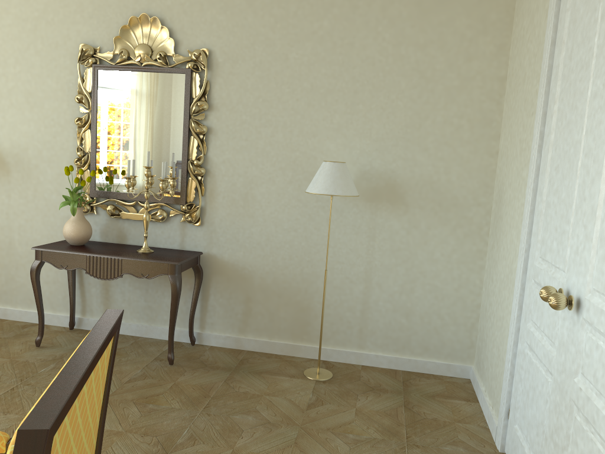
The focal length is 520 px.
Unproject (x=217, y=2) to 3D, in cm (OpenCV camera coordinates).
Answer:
(-65, -170, 397)

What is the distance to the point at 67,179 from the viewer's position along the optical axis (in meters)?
4.33

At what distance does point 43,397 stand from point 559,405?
1992mm

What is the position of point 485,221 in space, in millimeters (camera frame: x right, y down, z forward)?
(1336, -41, 3828)

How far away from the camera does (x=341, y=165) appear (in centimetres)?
357

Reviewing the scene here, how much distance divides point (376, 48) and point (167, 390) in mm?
2784

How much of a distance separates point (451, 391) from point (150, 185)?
2745mm

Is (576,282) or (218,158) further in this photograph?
(218,158)

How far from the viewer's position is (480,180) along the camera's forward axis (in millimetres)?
3799

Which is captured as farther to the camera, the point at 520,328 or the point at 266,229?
the point at 266,229

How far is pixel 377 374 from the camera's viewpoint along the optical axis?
12.8ft

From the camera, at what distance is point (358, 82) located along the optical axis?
12.7 feet

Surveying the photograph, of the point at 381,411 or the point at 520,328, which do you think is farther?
the point at 381,411

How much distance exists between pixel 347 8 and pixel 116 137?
80.2 inches

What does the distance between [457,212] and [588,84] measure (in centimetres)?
176

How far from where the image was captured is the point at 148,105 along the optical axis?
13.4 feet

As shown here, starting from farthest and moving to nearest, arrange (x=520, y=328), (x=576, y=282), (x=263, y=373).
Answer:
(x=263, y=373) → (x=520, y=328) → (x=576, y=282)

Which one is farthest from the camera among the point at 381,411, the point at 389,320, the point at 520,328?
the point at 389,320

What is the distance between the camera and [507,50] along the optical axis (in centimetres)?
368

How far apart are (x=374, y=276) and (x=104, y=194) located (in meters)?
2.25

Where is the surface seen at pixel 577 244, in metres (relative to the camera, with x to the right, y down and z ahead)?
(1.11, 0.07, 2.11)

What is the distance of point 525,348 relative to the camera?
2719 millimetres

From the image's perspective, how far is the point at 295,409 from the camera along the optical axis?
3267 mm
